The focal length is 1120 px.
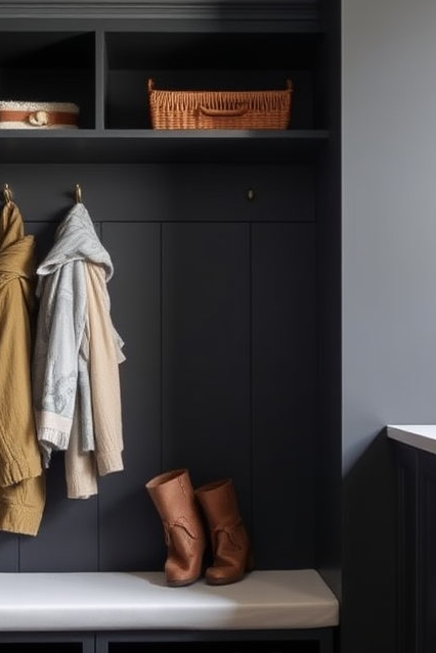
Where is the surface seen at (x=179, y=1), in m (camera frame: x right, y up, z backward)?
(-0.10, 0.88, -3.13)

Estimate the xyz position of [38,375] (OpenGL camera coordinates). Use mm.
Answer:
(-494, -137, -3097)

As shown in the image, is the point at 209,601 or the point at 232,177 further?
the point at 232,177

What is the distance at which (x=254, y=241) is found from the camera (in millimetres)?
3407

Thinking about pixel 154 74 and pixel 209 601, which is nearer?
pixel 209 601

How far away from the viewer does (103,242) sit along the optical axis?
3388mm

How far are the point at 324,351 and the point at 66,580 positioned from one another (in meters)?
0.98

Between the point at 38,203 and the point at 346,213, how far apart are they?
3.31 feet

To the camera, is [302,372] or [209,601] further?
[302,372]

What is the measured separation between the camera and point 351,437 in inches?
113

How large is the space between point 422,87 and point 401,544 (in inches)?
45.7

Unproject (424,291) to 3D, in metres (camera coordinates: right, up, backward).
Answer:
(0.53, 0.09, -2.88)

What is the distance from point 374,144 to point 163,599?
1.29 m

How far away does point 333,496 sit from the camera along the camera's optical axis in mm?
2977

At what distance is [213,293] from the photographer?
3.40m

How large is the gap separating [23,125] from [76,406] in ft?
2.60

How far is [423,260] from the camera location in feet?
9.46

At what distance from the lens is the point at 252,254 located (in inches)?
134

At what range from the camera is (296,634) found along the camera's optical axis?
9.39 feet

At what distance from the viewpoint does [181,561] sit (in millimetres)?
3093

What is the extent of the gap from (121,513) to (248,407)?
1.64 ft
